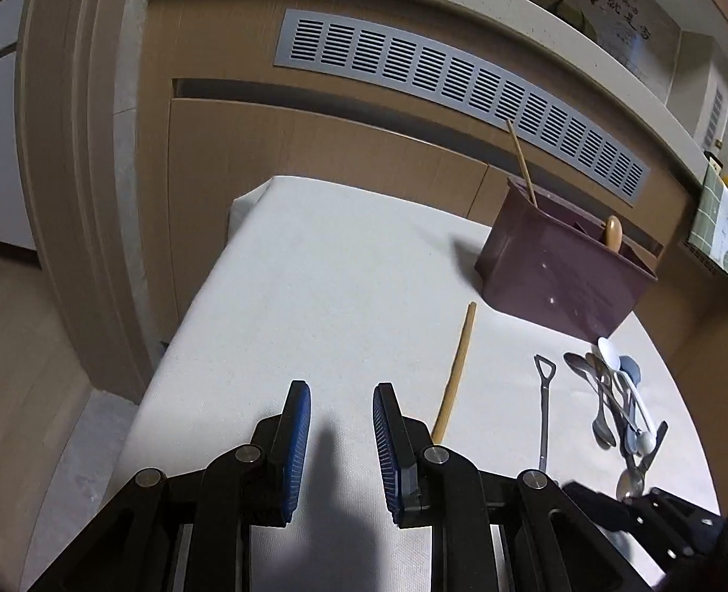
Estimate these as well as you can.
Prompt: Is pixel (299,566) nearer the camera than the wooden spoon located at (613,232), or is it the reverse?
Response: The closer one is pixel (299,566).

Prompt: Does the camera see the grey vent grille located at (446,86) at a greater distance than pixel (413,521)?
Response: Yes.

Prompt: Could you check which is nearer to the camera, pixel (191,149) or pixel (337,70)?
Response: Closer: pixel (337,70)

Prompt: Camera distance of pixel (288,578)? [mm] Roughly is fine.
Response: 98 millimeters, roughly.

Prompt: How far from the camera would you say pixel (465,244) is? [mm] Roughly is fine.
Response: Roughly 387 millimeters.

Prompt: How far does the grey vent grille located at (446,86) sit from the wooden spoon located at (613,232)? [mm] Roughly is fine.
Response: I'd say 263 millimeters.

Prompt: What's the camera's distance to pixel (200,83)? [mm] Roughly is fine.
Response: Roughly 334 millimeters.

